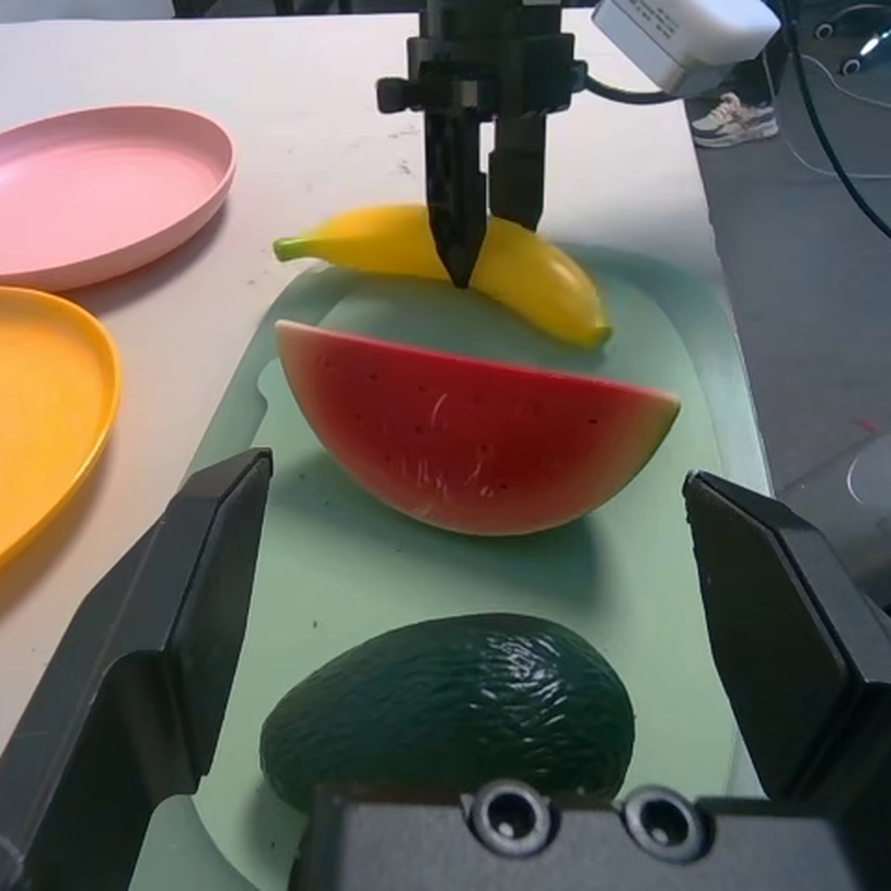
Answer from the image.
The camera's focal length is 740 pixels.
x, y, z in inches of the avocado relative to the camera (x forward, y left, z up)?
(6.2, -0.4, -2.2)
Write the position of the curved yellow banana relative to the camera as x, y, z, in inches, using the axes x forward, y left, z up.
(13.2, -1.9, 3.2)
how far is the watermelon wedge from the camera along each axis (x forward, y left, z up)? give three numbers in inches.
(8.9, -0.7, 0.0)
